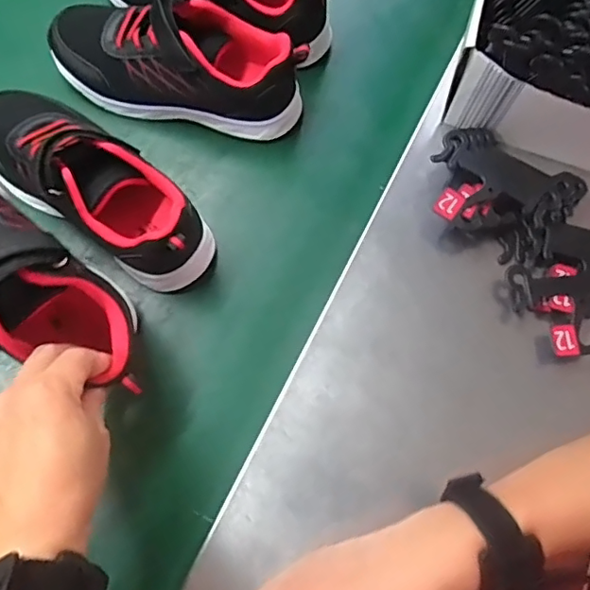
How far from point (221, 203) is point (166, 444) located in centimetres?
20.1

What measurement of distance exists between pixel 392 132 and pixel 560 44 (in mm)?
169

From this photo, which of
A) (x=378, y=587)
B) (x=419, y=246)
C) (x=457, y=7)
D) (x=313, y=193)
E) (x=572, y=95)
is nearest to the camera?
(x=378, y=587)

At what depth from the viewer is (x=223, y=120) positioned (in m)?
0.48

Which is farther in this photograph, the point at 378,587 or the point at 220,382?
the point at 220,382

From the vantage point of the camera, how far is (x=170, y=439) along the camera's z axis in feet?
1.37

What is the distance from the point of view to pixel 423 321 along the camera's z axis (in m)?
0.42

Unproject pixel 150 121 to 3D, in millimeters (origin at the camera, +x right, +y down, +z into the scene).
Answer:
(-130, -157, 496)

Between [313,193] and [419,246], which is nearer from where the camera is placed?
[419,246]

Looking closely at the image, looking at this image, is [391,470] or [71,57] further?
[71,57]

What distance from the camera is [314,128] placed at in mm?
513

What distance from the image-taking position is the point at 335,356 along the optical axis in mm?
408

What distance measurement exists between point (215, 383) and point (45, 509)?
0.18m

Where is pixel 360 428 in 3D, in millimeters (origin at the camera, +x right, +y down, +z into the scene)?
(47, 96, 392)

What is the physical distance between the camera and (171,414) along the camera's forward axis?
16.63 inches

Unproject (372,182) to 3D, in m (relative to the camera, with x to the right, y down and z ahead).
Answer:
(0.068, -0.099, 0.479)

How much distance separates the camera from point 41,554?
0.26 metres

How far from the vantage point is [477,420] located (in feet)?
1.28

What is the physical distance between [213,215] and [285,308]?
0.10m

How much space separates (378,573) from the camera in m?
0.29

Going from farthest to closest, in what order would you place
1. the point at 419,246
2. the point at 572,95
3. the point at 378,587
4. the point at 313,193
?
1. the point at 313,193
2. the point at 419,246
3. the point at 572,95
4. the point at 378,587

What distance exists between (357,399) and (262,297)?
0.12m

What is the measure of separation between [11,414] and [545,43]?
0.39 metres
